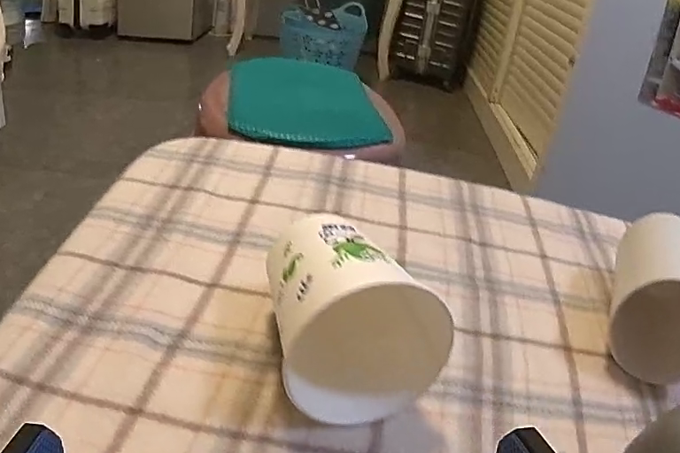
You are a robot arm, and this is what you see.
| the plain white cup seen at x=368, y=337 - width (centimetres) | 8.8 |
| farther of the green cushion and the wardrobe | wardrobe |
